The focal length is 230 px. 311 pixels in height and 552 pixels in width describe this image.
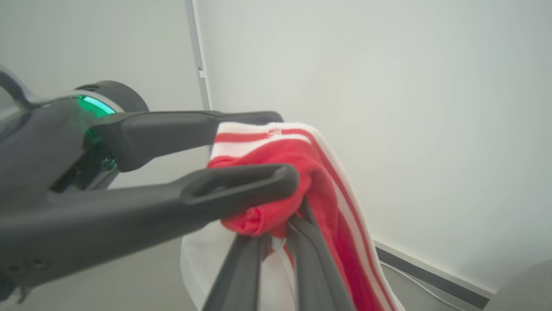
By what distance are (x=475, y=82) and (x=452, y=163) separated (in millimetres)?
161

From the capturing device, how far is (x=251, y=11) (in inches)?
24.11

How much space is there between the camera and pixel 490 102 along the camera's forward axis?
38.8 centimetres

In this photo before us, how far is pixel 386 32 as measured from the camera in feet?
1.46

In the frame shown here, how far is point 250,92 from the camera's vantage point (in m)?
0.73

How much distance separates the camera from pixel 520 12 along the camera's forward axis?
1.044 feet

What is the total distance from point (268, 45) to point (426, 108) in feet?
1.36

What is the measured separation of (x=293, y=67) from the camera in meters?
0.61

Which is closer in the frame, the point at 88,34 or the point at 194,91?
the point at 88,34

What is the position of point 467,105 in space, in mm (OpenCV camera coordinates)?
(347, -91, 411)

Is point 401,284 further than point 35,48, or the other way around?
point 401,284

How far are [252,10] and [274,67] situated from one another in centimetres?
16.0

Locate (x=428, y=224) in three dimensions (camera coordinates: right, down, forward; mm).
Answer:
(361, 163, 550)

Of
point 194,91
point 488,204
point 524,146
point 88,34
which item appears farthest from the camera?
point 194,91

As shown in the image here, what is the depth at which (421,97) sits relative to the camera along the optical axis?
45.3cm

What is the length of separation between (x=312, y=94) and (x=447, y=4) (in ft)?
1.04

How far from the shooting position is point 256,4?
59.2 centimetres

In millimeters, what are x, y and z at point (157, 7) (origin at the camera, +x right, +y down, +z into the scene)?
(-335, -418, 629)

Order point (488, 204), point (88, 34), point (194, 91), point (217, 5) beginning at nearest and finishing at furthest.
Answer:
point (488, 204) < point (88, 34) < point (217, 5) < point (194, 91)

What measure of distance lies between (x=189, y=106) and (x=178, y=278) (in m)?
0.53

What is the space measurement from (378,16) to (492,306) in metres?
0.57

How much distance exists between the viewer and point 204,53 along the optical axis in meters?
0.79

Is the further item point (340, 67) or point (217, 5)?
point (217, 5)
